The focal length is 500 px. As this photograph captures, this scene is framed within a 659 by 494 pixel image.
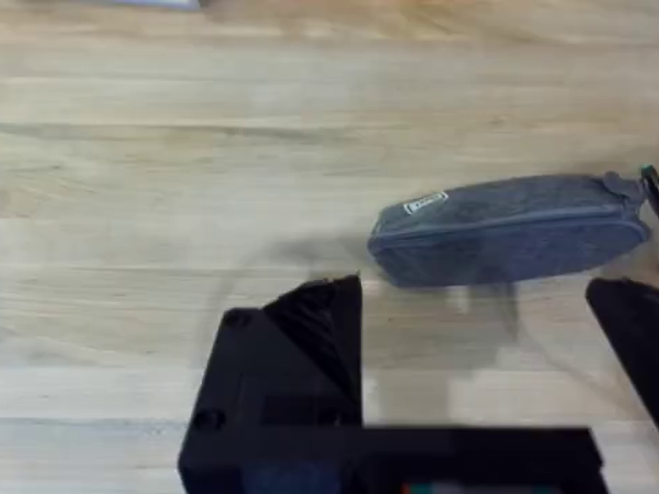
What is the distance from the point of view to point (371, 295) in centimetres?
46.6

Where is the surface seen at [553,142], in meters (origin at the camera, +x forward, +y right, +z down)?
(0.470, 0.216, -0.101)

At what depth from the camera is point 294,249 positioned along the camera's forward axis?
1.557 feet

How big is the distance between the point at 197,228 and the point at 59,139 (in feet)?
0.517

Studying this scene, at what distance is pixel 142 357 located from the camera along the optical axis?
47.4cm

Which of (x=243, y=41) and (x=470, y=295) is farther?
(x=243, y=41)

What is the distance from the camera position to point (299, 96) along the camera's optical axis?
19.18 inches

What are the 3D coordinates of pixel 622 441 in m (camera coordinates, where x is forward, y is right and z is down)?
(0.445, 0.272, 0.180)

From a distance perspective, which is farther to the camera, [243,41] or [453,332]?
[243,41]

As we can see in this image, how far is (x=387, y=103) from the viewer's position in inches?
18.96

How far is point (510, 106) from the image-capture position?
47.5cm

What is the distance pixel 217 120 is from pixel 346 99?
125 mm

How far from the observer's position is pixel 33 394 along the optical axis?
0.476 m

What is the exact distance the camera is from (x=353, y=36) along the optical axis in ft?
1.605

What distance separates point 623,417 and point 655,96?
1.014 ft

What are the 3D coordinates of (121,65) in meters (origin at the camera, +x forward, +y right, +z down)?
(0.499, -0.200, -0.176)

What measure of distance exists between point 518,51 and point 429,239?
23.8 cm

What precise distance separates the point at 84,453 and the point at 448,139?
44.6 centimetres

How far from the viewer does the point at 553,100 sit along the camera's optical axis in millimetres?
473

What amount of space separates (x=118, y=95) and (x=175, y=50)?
69mm
